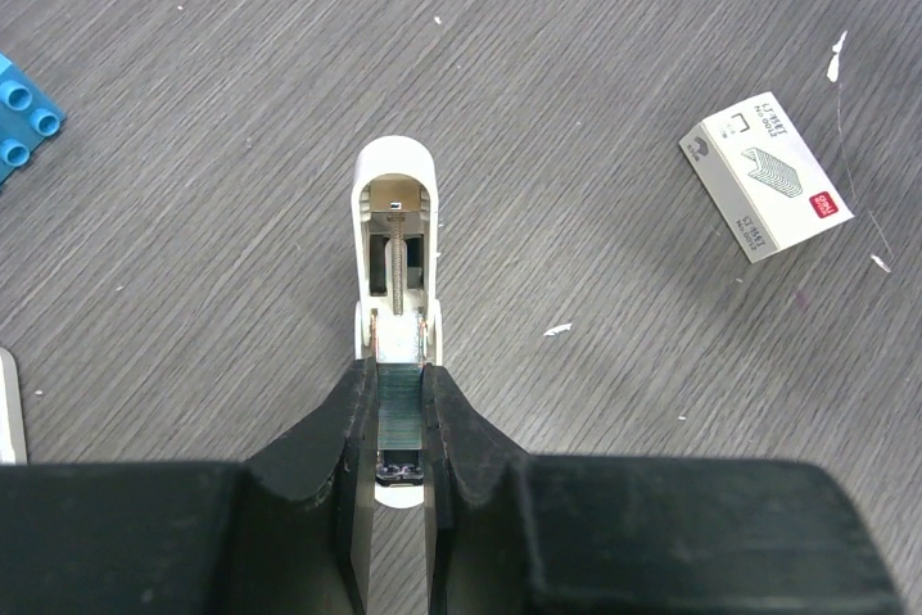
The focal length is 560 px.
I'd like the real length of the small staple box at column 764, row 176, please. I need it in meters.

I'd put the small staple box at column 764, row 176 at 0.054 m.

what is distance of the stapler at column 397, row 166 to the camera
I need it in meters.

The stapler at column 397, row 166 sits about 0.132 m away.

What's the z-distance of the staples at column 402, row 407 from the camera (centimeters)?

I'd say 15.9 cm.

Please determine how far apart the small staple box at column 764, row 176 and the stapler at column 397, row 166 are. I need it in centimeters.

approx 14.2 cm

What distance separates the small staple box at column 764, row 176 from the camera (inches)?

Close to 7.6 in.

